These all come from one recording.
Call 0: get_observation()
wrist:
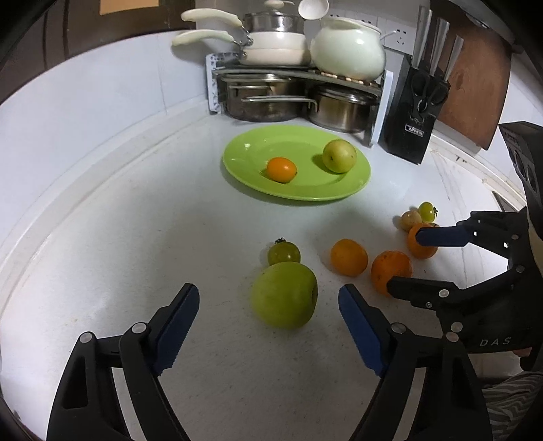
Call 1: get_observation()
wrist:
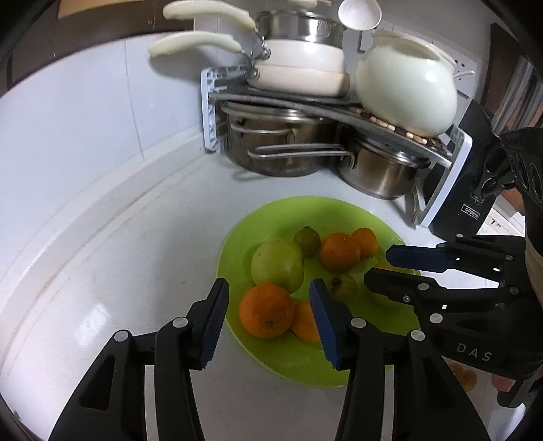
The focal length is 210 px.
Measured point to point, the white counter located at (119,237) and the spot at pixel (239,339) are twenty-one centimetres apart.
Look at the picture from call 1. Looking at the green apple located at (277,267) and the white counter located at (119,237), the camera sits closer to the green apple.
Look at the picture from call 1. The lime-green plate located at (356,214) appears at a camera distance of twenty-six centimetres.
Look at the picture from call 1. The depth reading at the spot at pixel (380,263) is seventeen centimetres.
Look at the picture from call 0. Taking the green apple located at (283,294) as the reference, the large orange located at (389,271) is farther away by two centimetres.
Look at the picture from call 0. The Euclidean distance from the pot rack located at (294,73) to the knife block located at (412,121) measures twenty-five centimetres.
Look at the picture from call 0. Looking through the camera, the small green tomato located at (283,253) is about seventeen centimetres away.
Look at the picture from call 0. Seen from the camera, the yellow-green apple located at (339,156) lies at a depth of twenty-six centimetres.
